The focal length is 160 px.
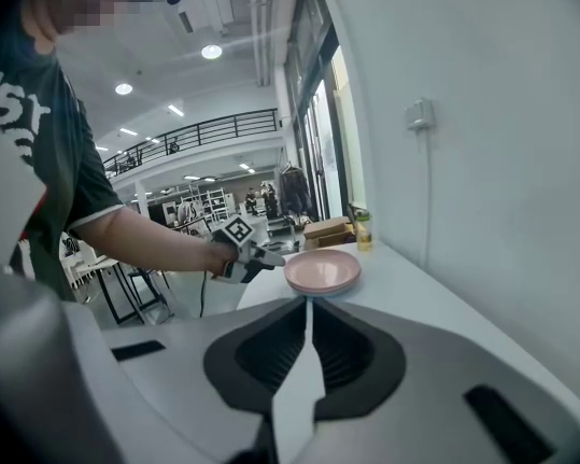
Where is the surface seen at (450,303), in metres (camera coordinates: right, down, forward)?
(0.384, 0.188, 0.273)

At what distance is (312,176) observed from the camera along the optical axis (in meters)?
3.072

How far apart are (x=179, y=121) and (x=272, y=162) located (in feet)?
11.567

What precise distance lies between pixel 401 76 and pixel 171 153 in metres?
6.163

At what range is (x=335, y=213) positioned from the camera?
88.15 inches

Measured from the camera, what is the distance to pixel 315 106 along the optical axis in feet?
6.425

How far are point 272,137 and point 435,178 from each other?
4.935 metres

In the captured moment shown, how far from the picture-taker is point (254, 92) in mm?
4152

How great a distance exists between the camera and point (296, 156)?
3921mm

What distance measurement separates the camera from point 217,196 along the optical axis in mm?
5196

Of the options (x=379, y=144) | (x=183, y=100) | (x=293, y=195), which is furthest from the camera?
(x=183, y=100)

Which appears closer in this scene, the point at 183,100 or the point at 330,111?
the point at 330,111

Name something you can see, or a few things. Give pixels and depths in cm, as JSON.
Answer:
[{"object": "plates", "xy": [323, 270], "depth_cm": 56.8}]

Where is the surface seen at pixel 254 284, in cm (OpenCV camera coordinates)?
(-13.2, 19.3, 58.9)

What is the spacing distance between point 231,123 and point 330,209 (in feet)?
14.084

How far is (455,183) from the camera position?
0.291 meters

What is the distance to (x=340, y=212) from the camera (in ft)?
6.641

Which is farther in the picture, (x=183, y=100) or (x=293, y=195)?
(x=183, y=100)
